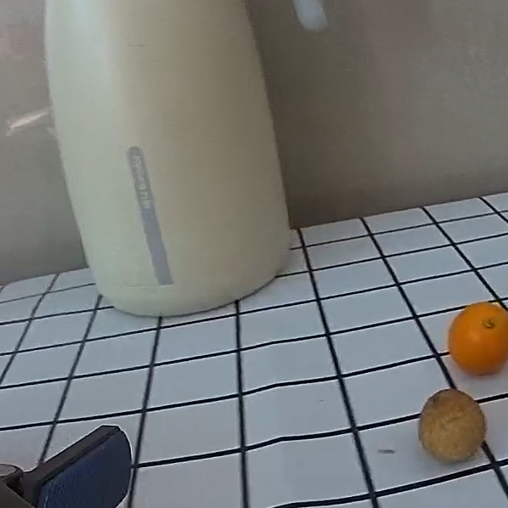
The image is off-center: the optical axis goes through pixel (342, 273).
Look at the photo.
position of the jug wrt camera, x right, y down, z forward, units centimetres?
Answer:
-9.3, -7.6, 32.7
